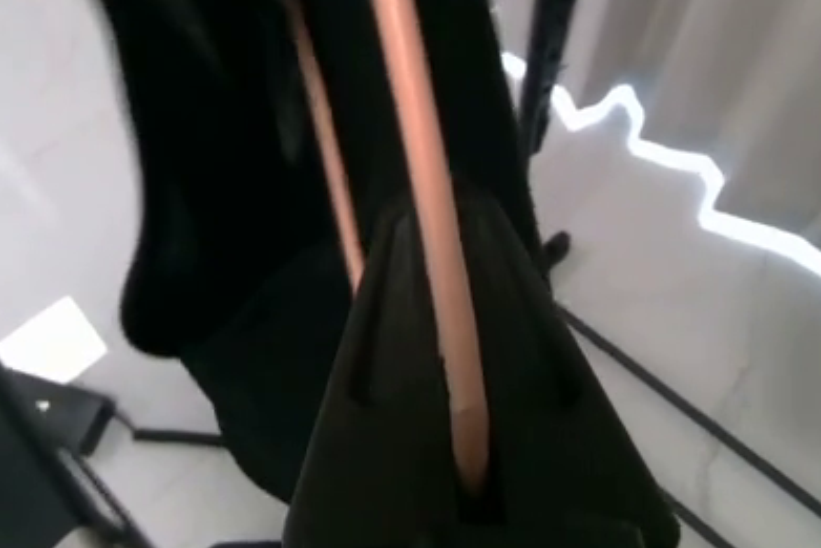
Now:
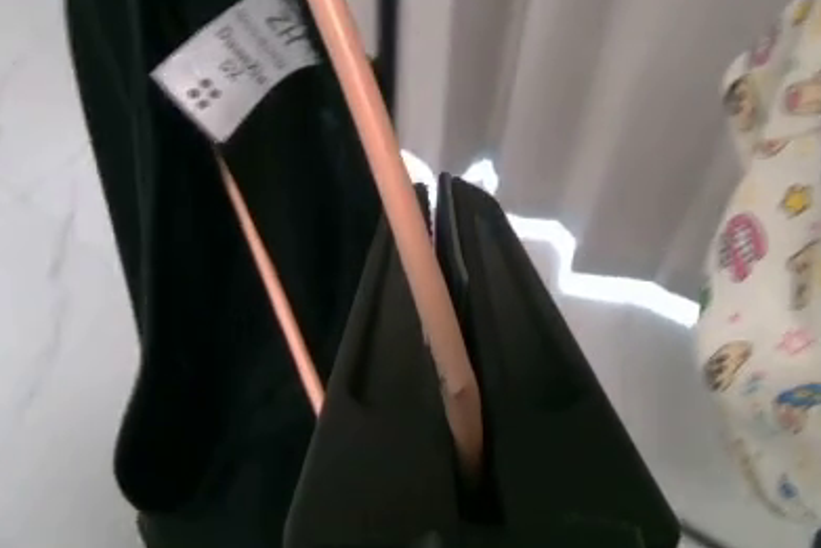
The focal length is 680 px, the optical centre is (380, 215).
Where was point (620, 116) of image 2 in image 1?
[802, 47]
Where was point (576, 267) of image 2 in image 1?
[718, 205]
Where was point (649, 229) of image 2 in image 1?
[810, 177]
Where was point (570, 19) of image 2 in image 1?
out of view
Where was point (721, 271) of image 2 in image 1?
out of view
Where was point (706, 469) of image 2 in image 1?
out of view
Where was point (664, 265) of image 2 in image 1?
out of view
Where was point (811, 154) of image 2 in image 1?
out of view
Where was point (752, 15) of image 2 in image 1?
out of view
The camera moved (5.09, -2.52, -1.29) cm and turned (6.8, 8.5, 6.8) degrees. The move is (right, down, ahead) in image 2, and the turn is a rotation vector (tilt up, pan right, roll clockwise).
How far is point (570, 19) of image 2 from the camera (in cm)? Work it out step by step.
Same point in image 1: out of view, so can't triangulate
Estimated depth ≈ 110.3 cm
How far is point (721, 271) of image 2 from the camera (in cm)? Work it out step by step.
Same point in image 1: out of view, so can't triangulate
Estimated depth ≈ 59.0 cm
